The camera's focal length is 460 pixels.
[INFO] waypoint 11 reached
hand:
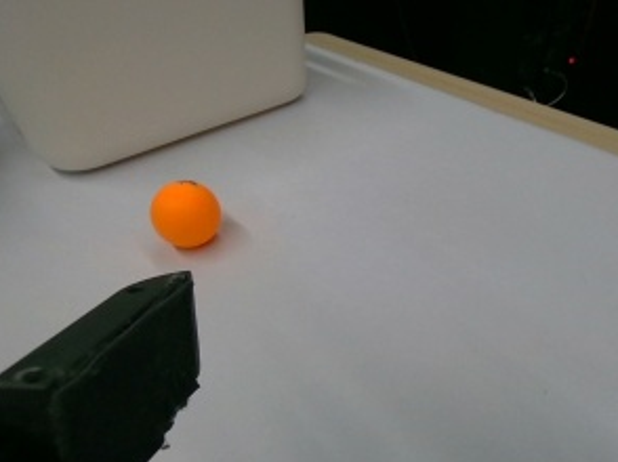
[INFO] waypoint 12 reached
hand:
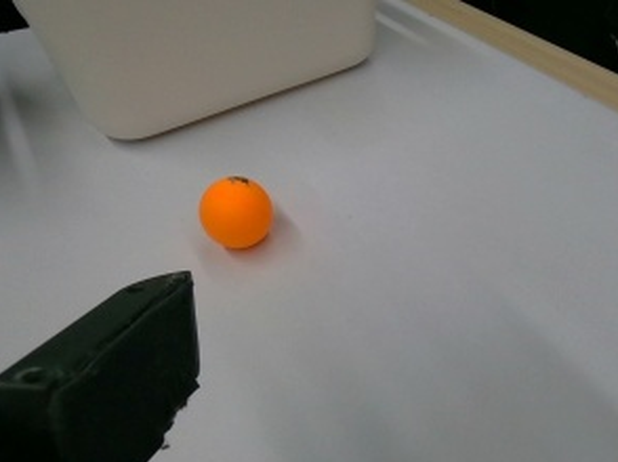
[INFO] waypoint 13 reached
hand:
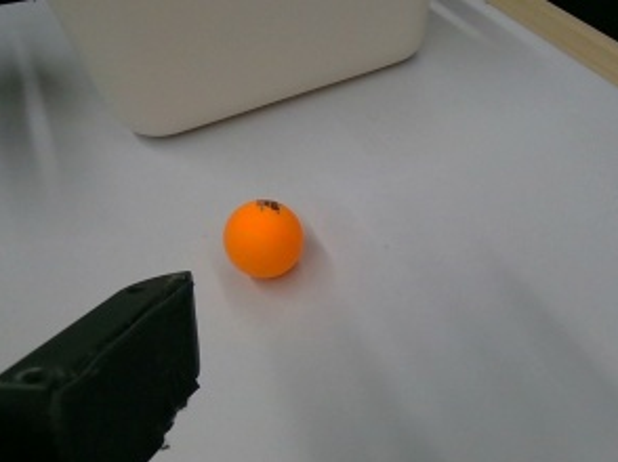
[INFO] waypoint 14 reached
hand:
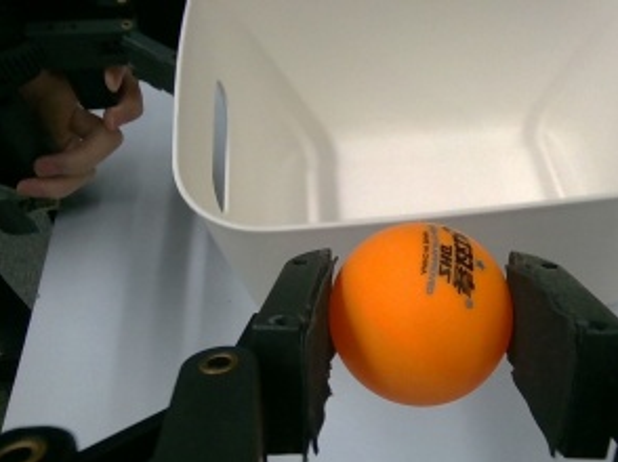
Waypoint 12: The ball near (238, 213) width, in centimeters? Around 3.9 centimeters across.
